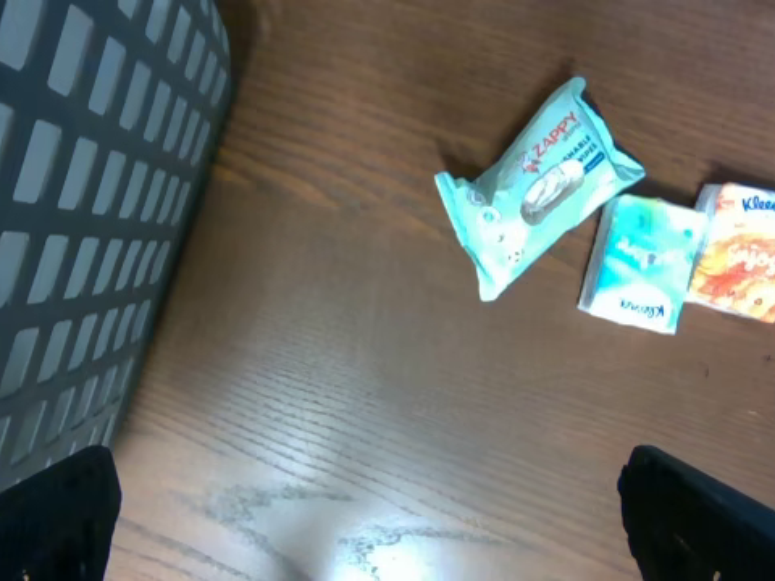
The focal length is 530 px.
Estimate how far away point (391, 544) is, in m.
0.350
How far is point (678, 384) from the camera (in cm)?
33.2
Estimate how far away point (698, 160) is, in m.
0.326
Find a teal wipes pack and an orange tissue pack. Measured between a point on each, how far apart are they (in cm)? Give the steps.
Teal wipes pack: pixel (562, 170), depth ≈ 29.6 cm
Orange tissue pack: pixel (753, 244), depth ≈ 29.7 cm
Difference in the image plane ≈ 11.8 cm
Depth difference = 29.7 - 29.6 = 0.1 cm
Straight-line distance = √(difference in the image plane² + depth difference²) = √(11.8² + 0.1²) = 11.8 cm
